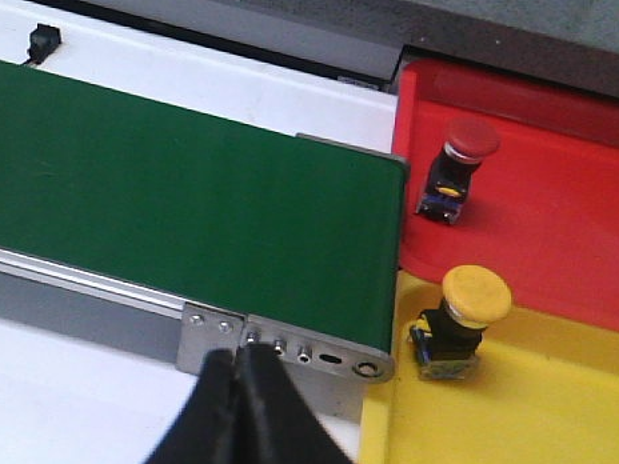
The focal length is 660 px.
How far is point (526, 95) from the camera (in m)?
0.570
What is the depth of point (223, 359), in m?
0.106
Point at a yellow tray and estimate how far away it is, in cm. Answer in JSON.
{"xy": [538, 455], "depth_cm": 38.2}
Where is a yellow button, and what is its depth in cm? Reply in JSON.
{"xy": [478, 298], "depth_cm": 35.8}
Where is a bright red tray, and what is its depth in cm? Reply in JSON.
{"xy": [564, 214], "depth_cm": 51.9}
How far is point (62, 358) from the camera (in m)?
0.390
